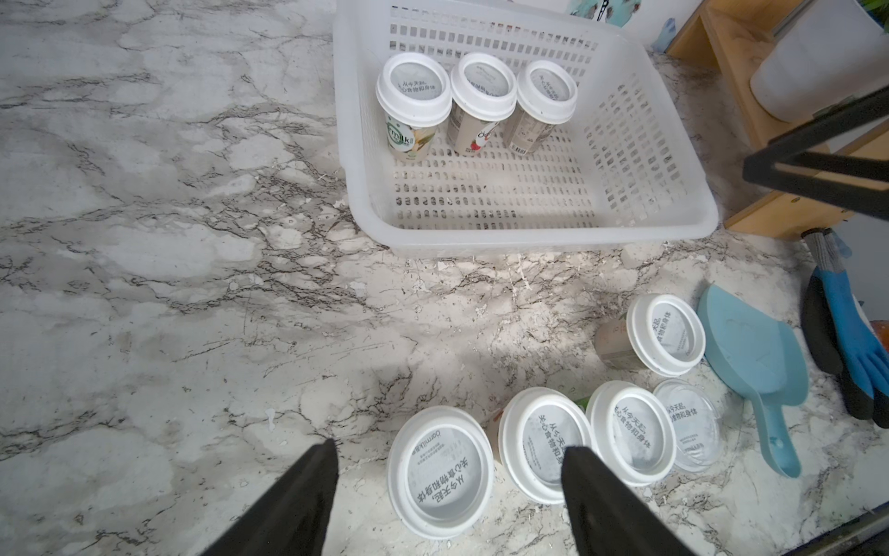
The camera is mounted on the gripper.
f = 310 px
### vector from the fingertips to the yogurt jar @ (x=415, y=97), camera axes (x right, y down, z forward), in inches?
(-1.2, -8.3, 7.6)

